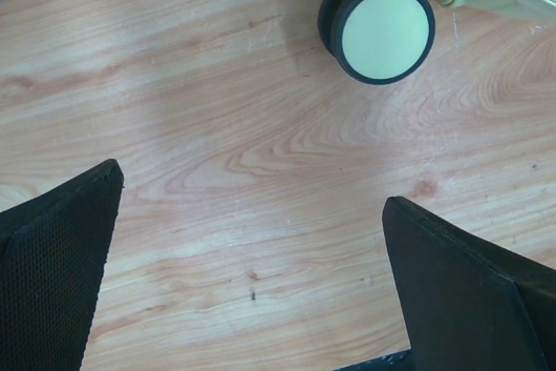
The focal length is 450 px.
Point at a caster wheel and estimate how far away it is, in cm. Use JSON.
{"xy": [377, 15], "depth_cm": 23.1}
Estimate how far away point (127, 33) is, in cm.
28.3
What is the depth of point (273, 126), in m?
0.295
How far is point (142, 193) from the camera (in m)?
0.301
